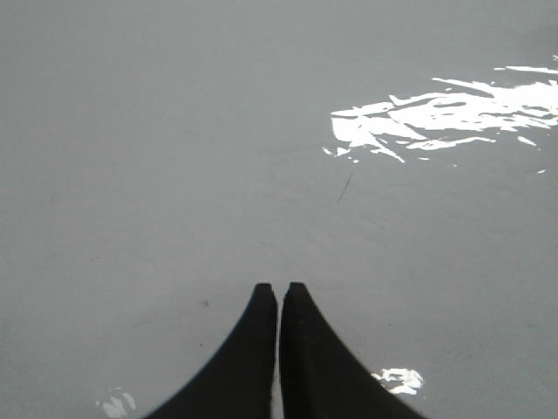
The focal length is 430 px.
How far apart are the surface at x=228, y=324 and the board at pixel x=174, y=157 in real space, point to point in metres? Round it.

0.09 metres

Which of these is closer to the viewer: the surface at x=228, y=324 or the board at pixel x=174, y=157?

the surface at x=228, y=324

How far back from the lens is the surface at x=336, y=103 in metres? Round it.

0.23 metres

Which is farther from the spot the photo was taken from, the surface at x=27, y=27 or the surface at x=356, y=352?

the surface at x=27, y=27

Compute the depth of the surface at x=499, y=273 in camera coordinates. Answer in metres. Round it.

0.19 metres

